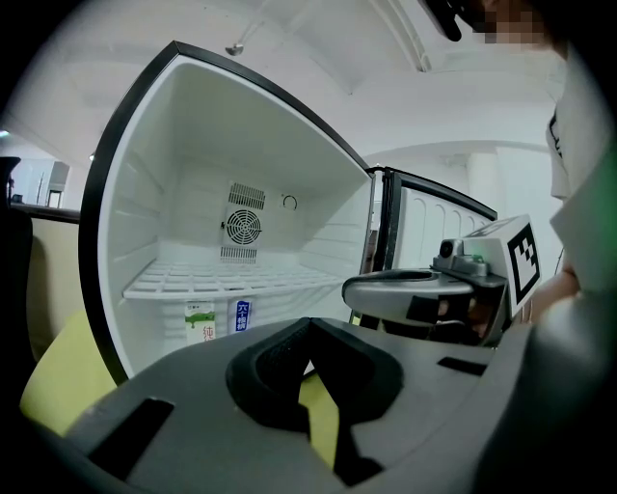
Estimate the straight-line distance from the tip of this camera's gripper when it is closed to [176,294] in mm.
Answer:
143

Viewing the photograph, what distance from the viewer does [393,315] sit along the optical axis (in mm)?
101

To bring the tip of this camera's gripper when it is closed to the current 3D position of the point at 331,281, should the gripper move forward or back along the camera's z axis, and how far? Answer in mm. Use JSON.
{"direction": "forward", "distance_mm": 183}

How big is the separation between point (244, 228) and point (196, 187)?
0.453 ft

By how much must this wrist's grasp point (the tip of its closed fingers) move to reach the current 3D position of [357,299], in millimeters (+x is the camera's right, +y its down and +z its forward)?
(32, -8, 5)

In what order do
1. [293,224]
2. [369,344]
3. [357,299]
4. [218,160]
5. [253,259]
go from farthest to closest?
[293,224]
[253,259]
[218,160]
[357,299]
[369,344]

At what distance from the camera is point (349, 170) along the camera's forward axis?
27.0cm

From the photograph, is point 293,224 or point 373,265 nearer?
point 373,265

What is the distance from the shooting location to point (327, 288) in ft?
1.156

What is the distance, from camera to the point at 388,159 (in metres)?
1.480

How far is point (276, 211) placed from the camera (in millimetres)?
380

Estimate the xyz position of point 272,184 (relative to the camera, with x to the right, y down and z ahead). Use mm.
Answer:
(-97, -160, 360)

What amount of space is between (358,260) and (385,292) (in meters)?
0.204

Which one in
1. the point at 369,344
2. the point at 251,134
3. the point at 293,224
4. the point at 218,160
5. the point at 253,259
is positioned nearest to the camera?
the point at 369,344

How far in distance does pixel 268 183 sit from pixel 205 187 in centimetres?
15.2

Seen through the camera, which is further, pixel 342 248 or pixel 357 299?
pixel 342 248

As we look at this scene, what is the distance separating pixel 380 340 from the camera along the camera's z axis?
0.068 m

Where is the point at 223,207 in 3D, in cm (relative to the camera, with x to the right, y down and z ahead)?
(-19.0, -8.3, 28.8)

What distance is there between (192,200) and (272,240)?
212mm

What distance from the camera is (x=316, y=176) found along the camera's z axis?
12.32 inches

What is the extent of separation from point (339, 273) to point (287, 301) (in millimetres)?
199

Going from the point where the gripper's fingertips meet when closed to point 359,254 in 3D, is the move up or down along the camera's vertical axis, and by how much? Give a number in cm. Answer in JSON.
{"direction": "up", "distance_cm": 3.4}

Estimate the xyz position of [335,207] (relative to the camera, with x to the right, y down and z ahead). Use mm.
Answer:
(64, -94, 353)

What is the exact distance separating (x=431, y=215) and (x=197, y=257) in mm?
522

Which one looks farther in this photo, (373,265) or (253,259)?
(253,259)

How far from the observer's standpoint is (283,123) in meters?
0.164

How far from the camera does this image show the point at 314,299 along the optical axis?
379 millimetres
